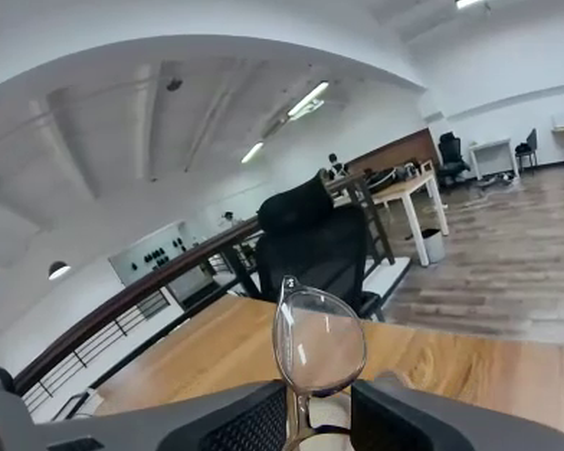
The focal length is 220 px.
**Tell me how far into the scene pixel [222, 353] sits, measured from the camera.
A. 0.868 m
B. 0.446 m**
B

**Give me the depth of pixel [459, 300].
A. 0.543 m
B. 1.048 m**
B

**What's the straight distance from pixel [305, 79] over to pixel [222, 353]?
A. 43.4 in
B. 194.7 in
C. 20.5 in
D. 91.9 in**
B

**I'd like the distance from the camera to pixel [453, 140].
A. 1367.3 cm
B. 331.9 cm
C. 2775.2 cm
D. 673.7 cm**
B

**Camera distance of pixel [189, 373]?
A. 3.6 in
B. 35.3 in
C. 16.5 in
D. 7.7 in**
C

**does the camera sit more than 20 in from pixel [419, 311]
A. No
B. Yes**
B

